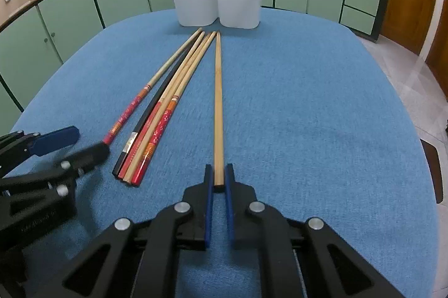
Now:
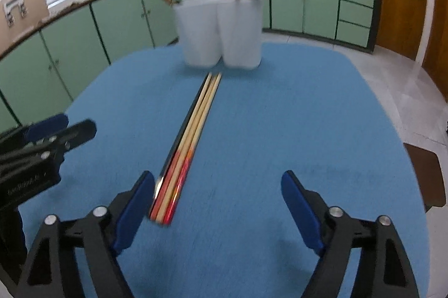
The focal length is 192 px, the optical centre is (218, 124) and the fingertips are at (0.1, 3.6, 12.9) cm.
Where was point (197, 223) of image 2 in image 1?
[171, 184]
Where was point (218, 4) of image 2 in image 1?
out of view
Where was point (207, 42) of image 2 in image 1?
[202, 0]
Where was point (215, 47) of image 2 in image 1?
[211, 5]
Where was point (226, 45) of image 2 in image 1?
[222, 3]
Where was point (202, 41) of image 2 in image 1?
out of view
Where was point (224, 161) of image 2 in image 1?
[209, 115]
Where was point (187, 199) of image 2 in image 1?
[162, 158]
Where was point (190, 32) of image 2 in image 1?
out of view
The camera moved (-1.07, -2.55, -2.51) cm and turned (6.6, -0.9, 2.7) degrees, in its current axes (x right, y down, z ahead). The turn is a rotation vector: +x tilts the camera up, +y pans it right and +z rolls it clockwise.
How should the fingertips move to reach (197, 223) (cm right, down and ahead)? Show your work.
Same point in image 1: (171, 184)
Lens distortion: noticeable, but triangulation still works here
Without the rotation = (171, 184) rotated by (-6.6, 0.9, -2.7) degrees = (176, 211)
Shift in x = 176 - 197 = -21 px
Pixels from centre = 176 - 218 = -42 px
Depth = (focal length · move right - pixels from centre · move ahead) / shift = (192 · (-1.07) - (-42) · (-2.51)) / (-21) = (-205.44 - 105.42) / (-21) = -310.86 / (-21) = 14.8 cm
Right of the camera ≈ -1.7 cm
Down from the camera ≈ 8.4 cm
Offset = (right, down, depth) - fingertips = (-1.7, 8.4, 14.8) - (0.1, 3.6, 12.9) = (-1.8, 4.8, 1.9) cm
Between the fingers? no
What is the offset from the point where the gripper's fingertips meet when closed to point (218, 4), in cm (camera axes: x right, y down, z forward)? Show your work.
Same point in image 1: out of view, so can't triangulate
Depth ≈ 24.2 cm
Right of the camera ≈ 0.1 cm
Down from the camera ≈ -17.8 cm
Offset = (right, down, depth) - fingertips = (0.1, -17.8, 24.2) - (0.1, 3.6, 12.9) = (0.0, -21.4, 11.3) cm
Between the fingers? no
